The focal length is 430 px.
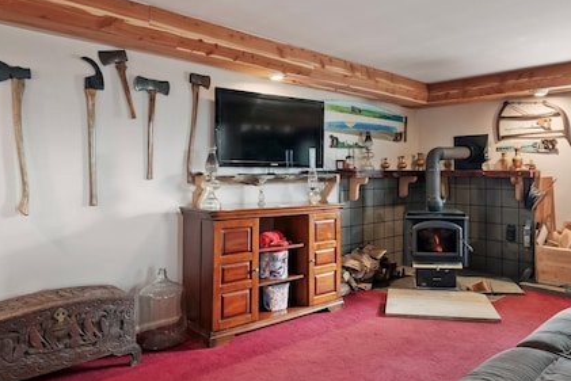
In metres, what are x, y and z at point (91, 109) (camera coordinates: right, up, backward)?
(-1.30, 0.55, -3.10)

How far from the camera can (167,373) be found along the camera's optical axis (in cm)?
277

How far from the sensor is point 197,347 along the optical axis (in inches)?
124

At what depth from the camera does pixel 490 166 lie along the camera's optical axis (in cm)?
484

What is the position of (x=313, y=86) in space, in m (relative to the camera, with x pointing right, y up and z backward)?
(0.30, 1.06, -4.32)

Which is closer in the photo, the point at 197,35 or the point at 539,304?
the point at 197,35

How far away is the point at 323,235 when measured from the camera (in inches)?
149

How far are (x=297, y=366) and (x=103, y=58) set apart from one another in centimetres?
245

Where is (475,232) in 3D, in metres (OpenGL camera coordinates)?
(2.36, -0.52, -5.04)

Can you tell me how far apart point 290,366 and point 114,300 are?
1178 mm

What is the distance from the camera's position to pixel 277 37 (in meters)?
3.44

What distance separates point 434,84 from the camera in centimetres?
495

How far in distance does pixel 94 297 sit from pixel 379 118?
360 cm

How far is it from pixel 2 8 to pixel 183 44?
999 millimetres

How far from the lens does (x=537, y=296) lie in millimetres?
3993

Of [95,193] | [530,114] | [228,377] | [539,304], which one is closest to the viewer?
[228,377]

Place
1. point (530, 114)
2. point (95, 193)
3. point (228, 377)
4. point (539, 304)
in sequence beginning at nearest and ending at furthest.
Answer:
point (228, 377), point (95, 193), point (539, 304), point (530, 114)

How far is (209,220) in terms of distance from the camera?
3.21 meters

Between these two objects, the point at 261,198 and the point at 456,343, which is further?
the point at 261,198

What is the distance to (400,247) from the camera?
210 inches

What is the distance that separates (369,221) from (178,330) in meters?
2.58

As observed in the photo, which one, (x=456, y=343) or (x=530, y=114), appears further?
(x=530, y=114)

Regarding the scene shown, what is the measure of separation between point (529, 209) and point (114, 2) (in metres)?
4.36
